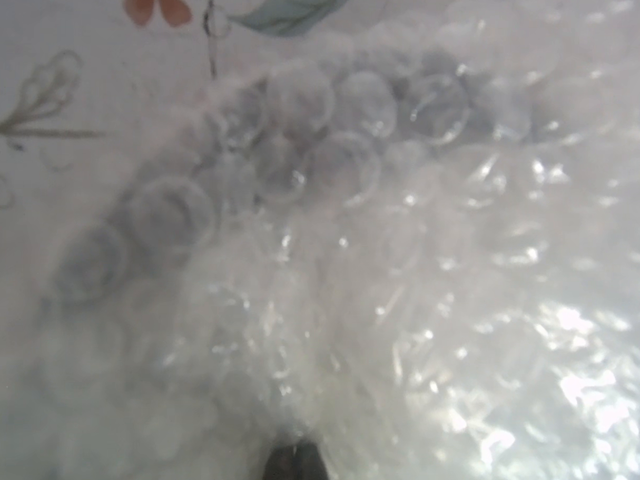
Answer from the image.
The range from the camera to the spot at (246,4) is 67 mm.
The range from the camera to the spot at (311,15) is 73 mm.
The range from the camera to the spot at (262,442) is 79 mm.
The range from the camera to the spot at (295,427) is 81 mm.
The range from the camera to the spot at (155,8) is 61 mm.
The range from the camera to the spot at (570,114) is 73 mm.
